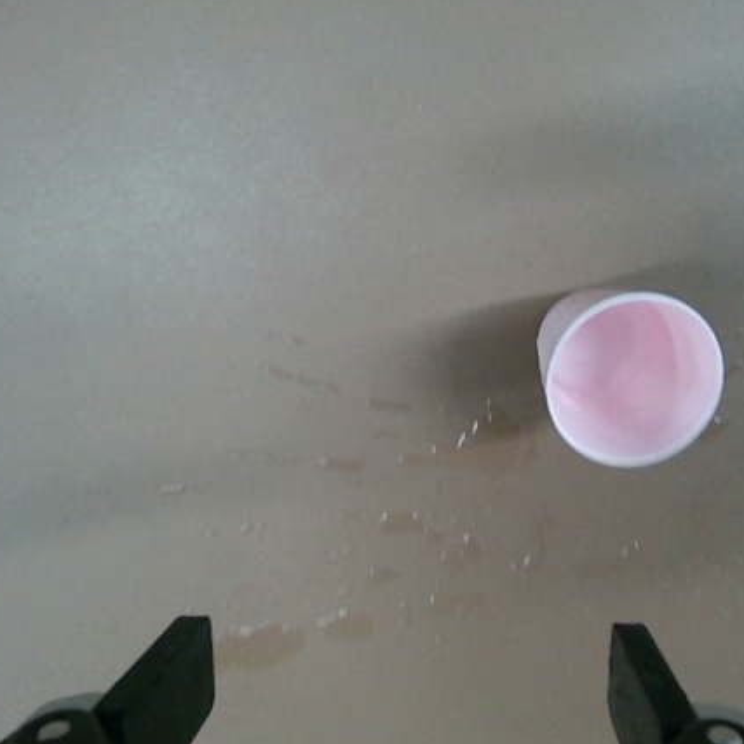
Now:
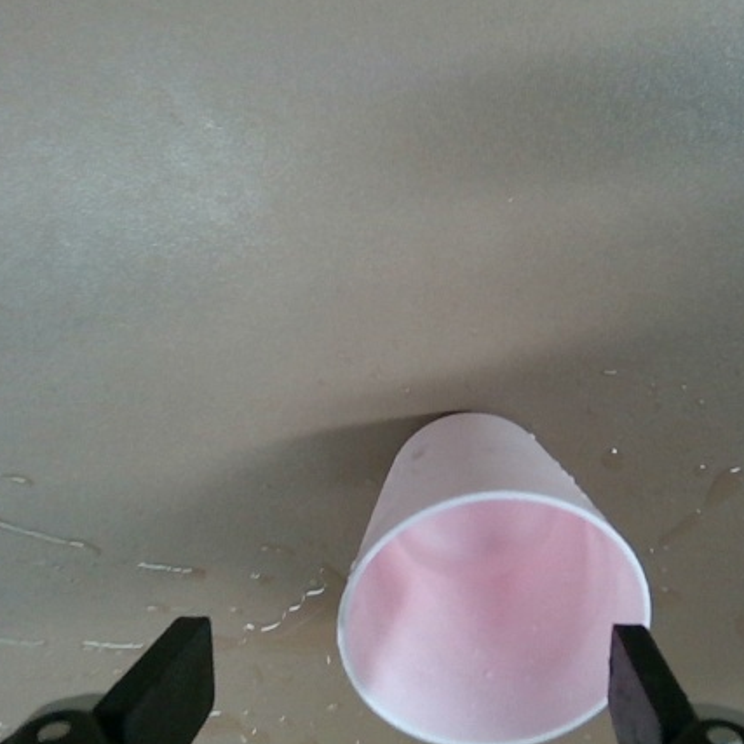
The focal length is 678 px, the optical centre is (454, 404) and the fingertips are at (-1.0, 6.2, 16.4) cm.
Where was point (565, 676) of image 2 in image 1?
[665, 430]
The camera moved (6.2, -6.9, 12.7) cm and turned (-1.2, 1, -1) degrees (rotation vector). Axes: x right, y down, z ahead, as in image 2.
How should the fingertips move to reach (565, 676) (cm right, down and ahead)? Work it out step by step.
Match in image 1: (665, 430)
Lens distortion: small
With the camera's turn undone = (665, 430) rotated by (1.2, -1, 1) degrees = (652, 419)
Parallax in y = 419 − 676 = -257 px
Pixels from centre = 419 − 404 = 15 px
Depth = (focal length × move down − pixels from centre × move ahead) ÷ parallax = (678 × (-6.9) − 15 × 12.7) ÷ (-257) = (-4678.2 − 190.5) ÷ (-257) = -4868.7 ÷ (-257) = 18.9 cm
Right of the camera = (x − centre x) × depth ÷ focal length = (565 − 454) × 18.9 ÷ 678 = 3.1 cm
Down from the camera = (y − centre y) × depth ÷ focal length = (676 − 404) × 18.9 ÷ 678 = 7.6 cm
Offset = (right, down, depth) − fingertips = (3.1, 7.6, 18.9) − (-1.0, 6.2, 16.4) = (4.1, 1.4, 2.5) cm
Between the fingers? no
